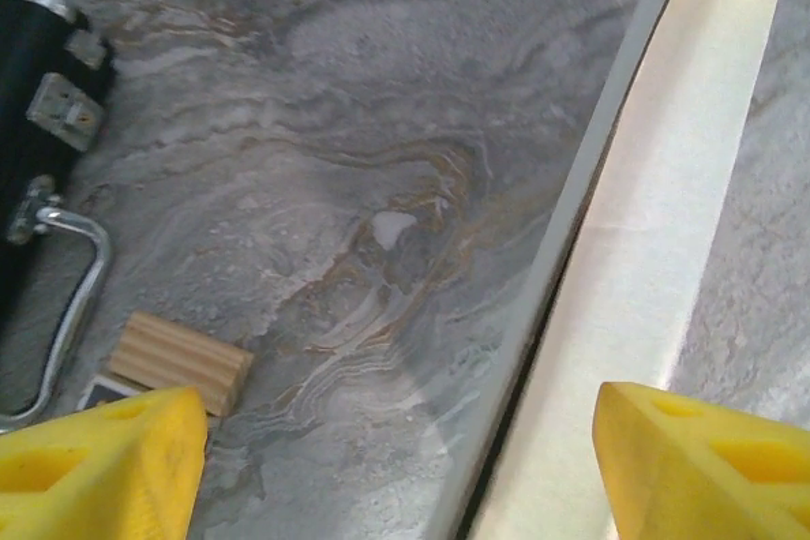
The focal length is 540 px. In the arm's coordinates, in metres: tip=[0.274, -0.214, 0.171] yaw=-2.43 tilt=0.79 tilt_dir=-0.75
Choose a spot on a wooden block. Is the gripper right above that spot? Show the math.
Wooden block: pixel (158, 355)
Spot straight below the gripper: (433, 408)
Offset right in the picture ≈ -0.124 m
Offset up in the picture ≈ 0.021 m
Picture right, in the arm's axes = (cos(yaw), sin(yaw)) = (cos(-2.43), sin(-2.43)) = (-0.757, -0.653)
Picture up, in the arm's axes = (-sin(yaw), cos(yaw)) = (0.653, -0.757)
Move = offset right × picture right + offset up × picture up = -0.124 × (-0.757, -0.653) + 0.021 × (0.653, -0.757) = (0.108, 0.065) m
New position = tip + move = (0.274, -0.214) + (0.108, 0.065) = (0.382, -0.149) m
Distance to move = √(0.108² + 0.065²) = 0.126 m
Lined up (within 0.02 m)? 0.126 ≥ 0.02, so no
